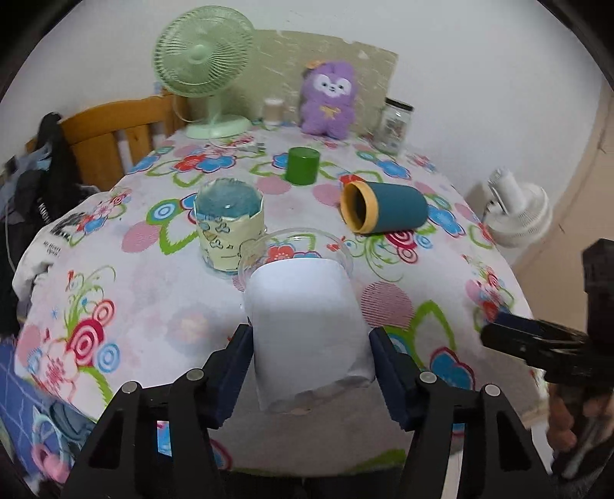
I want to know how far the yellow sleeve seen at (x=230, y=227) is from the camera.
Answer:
Approximately 17.7 cm
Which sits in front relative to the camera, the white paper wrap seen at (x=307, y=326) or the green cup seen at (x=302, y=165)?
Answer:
The white paper wrap
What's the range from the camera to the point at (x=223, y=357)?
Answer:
Approximately 8.4 cm
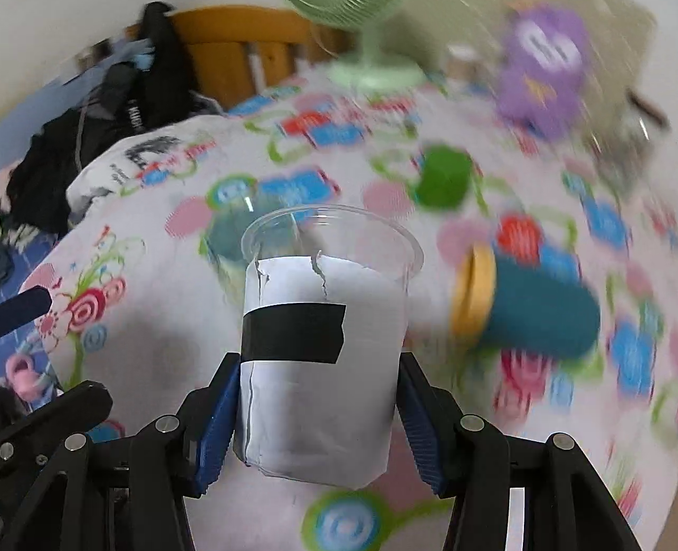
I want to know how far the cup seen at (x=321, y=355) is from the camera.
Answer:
Approximately 9.2 cm
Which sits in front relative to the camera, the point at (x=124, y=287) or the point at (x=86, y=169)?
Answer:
The point at (x=124, y=287)
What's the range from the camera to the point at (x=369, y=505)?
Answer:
Approximately 16.2 cm
